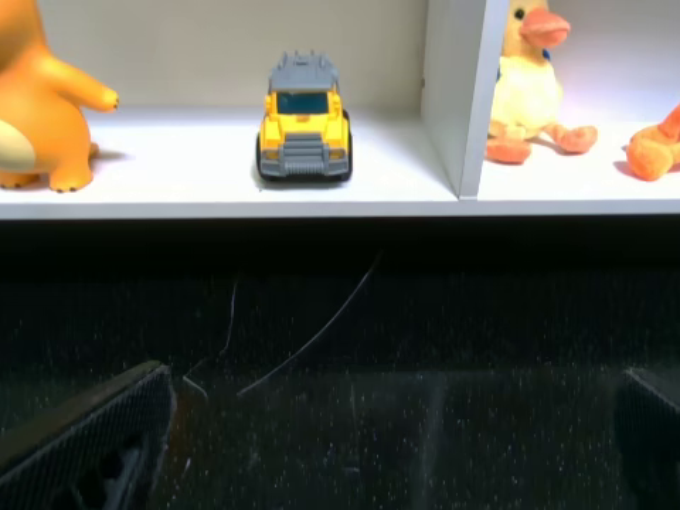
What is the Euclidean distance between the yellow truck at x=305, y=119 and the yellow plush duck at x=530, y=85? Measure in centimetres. Roughly 17.3 cm in a straight line.
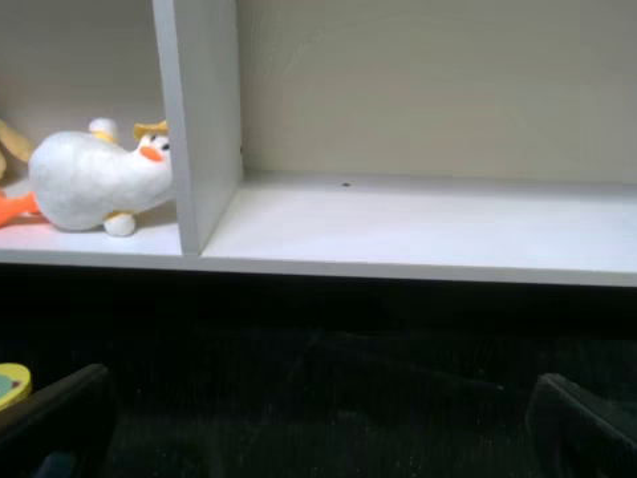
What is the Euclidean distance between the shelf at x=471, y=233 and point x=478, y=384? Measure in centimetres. Roughly 12.0 cm in a straight line.
